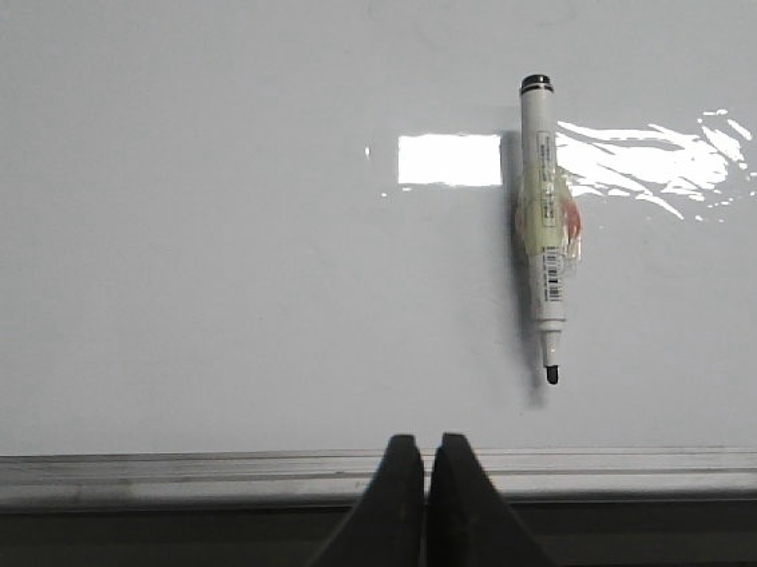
How big is the gap between the gripper tips and the uncapped marker at <543, 241>? A rough figure will do. Say it as you would aloud. Seven inches
Distance the end effector must still advance to draw level with the whiteboard at <202, 269>? A rough figure will do. Say it as you would aloud. Seven inches
Should the TCP slide left or right to align with the whiteboard at <202, 269>? Left
